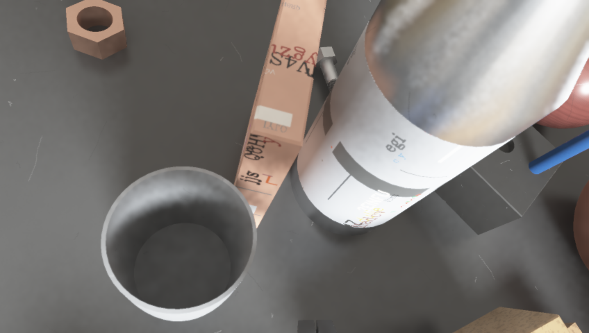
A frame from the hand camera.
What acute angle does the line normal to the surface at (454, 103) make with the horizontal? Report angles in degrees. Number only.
0
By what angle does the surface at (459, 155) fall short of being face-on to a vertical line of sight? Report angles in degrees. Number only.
90
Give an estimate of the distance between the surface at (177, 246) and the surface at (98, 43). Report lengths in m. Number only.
0.11
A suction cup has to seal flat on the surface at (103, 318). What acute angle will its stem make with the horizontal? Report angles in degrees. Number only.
90
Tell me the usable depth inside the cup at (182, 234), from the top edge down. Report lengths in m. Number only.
0.05
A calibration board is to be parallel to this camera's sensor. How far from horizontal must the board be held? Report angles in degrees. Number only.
28
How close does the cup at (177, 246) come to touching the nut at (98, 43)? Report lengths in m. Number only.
0.10
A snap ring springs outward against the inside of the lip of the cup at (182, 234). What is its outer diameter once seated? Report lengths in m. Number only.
0.04
